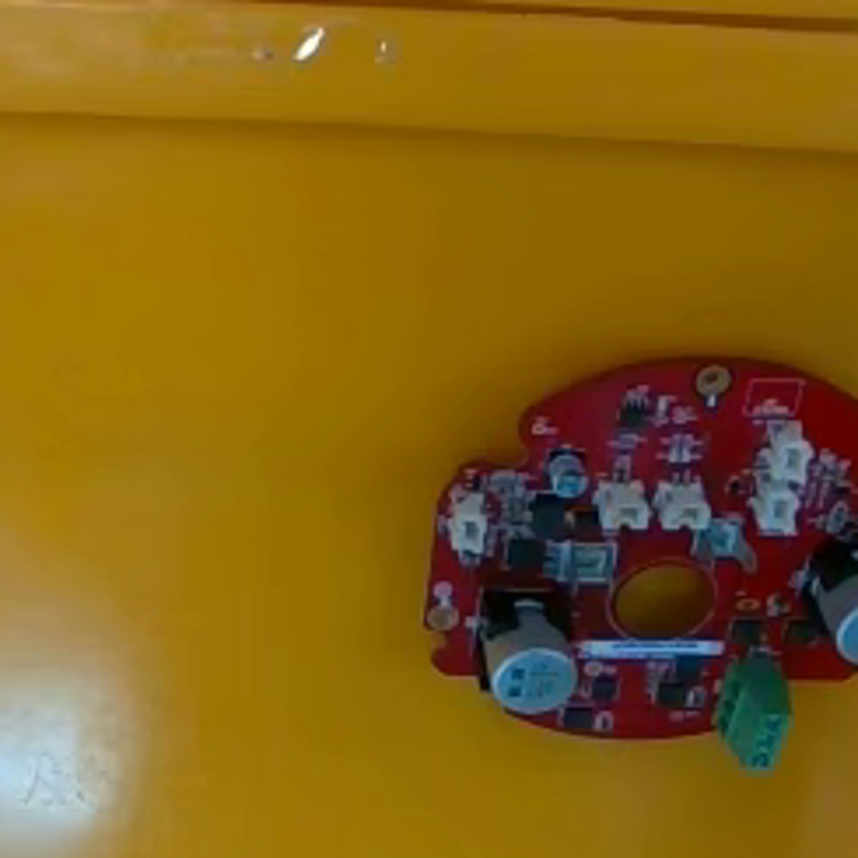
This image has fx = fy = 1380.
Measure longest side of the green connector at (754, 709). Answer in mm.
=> 22 millimetres
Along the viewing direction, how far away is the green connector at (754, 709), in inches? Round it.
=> 10 inches
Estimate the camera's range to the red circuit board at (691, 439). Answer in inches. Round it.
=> 10 inches
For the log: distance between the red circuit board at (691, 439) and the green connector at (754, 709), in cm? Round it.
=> 6 centimetres
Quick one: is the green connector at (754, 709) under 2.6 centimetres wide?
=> yes
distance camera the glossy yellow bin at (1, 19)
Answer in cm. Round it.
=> 17 centimetres
